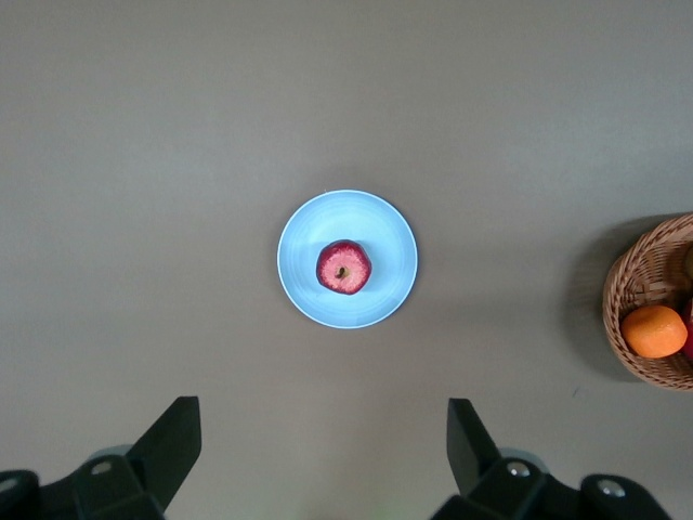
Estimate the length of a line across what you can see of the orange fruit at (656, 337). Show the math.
True size ≈ 6.9 cm
Opposite edges: (642, 307), (666, 356)
Size in the image = √((666 - 642)² + (356 - 307)²) = 55 px
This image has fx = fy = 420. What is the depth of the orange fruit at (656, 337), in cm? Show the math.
Depth = focal length × true size / size in the image = 420 × 6.9 / 55 = 52.7 cm
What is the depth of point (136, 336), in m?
0.650
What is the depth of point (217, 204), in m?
0.614
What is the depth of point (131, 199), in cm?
61.6
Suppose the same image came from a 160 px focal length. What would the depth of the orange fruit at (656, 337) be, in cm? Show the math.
Depth = focal length × true size / size in the image = 160 × 6.9 / 55 = 20.1 cm
